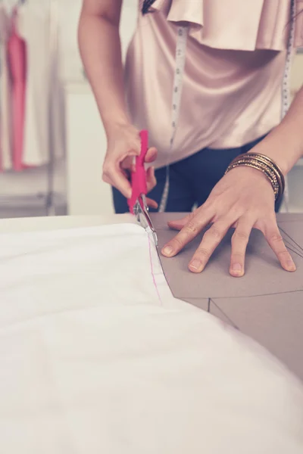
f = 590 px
Query: Which is nearer to us in this shot, the measuring tape around neck @ (176,102) or the scissors @ (142,189)?
Result: The scissors
Query: Tell me which of the stacked bangle bracelet @ (263,168) and the blue jeans @ (188,180) sits nearer to the lens.
Result: The stacked bangle bracelet
Query: Give me the range from the camera to point (101,23).
Result: About 40.6 inches
Query: Give me the depth of point (100,306).
Result: About 26.5 inches
Query: Given point (129,334) and point (87,24), return the one closer to the camera.
Result: Point (129,334)
Query: What's the length of the vector from point (100,306) to the stacked bangle bracelet @ (263,168)?
Result: About 13.0 inches
